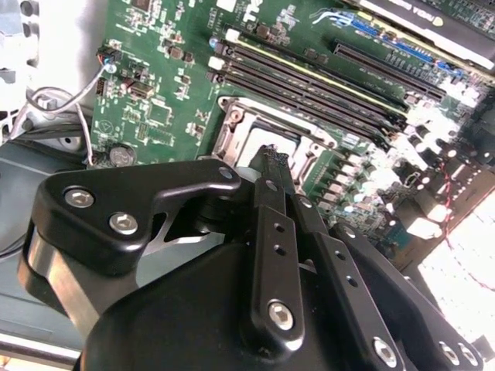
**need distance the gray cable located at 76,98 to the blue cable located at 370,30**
19.1 centimetres

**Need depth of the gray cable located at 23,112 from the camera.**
26.0 centimetres

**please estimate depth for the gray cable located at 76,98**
18.6 centimetres

